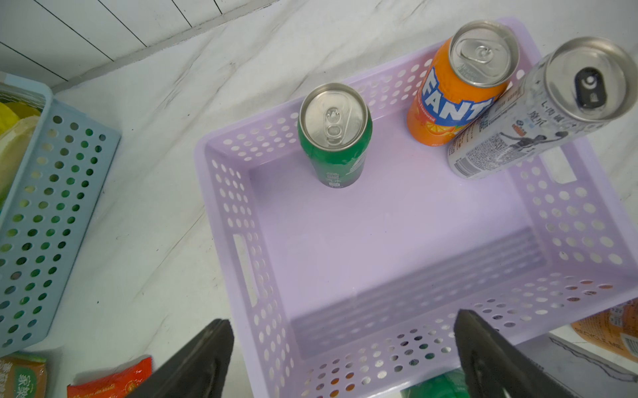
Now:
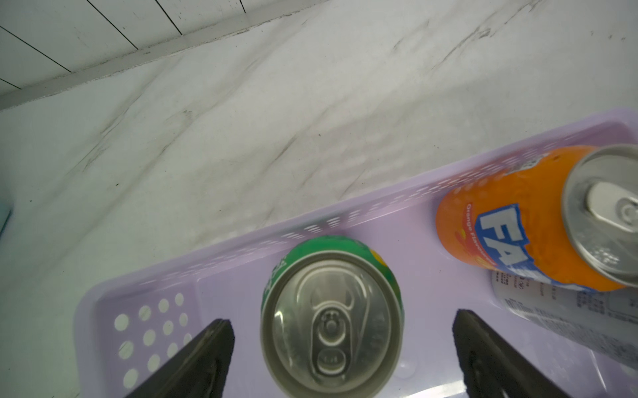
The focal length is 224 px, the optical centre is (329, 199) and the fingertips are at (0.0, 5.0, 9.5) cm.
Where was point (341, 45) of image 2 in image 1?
[337, 9]
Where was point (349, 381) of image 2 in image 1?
[344, 139]
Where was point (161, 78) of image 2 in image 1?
[212, 43]
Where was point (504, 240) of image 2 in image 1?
[431, 92]
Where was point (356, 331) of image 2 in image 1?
[345, 118]
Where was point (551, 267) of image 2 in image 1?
[450, 92]
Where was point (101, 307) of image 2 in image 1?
[206, 149]
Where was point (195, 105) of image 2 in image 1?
[237, 58]
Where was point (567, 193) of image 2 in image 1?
[451, 47]
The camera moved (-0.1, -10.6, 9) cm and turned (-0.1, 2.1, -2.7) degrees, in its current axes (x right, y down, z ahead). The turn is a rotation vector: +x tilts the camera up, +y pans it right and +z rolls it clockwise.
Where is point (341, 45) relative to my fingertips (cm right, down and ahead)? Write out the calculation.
Match in image 1: (337, 9)
Lens distortion: small, but non-square pixels can throw off triangulation
Depth by eye ≈ 21.9 cm
Right of the camera ≈ 1.1 cm
Down from the camera ≈ -14.1 cm
Offset = (right, down, depth) - fingertips = (1.1, -14.1, 21.9) - (0.0, 5.0, 9.5) = (1.1, -19.1, 12.4) cm
Would the fingertips close on that exact spot? no
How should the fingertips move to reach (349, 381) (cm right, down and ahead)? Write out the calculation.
Match in image 1: (344, 139)
Lens distortion: small
With the camera's turn undone = (344, 139) rotated by (0.1, -2.1, 2.7) degrees = (339, 139)
Disparity in y = 139 - 381 = -242 px
Pixels from centre = 139 - 199 = -60 px
Depth = (focal length × move down - pixels from centre × move ahead) / disparity = (224 × (-10.6) - (-60) × 9) / (-242) = (-2374.4 - (-540)) / (-242) = -1834.4 / (-242) = 7.6 cm
Right of the camera ≈ 0.7 cm
Down from the camera ≈ 5.8 cm
Offset = (right, down, depth) - fingertips = (0.7, 5.8, 7.6) - (0.0, 5.0, 9.5) = (0.7, 0.8, -1.9) cm
Would the fingertips close on that exact spot? yes
